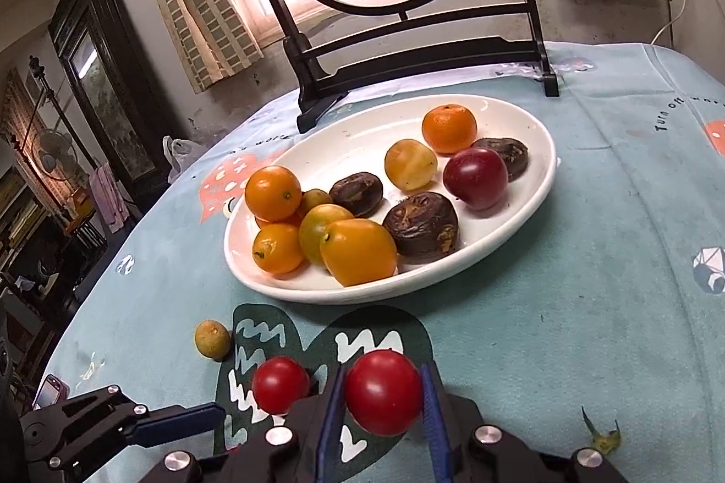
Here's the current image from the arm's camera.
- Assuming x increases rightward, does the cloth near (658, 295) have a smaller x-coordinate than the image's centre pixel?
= no
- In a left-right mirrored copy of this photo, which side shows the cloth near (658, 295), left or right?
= left
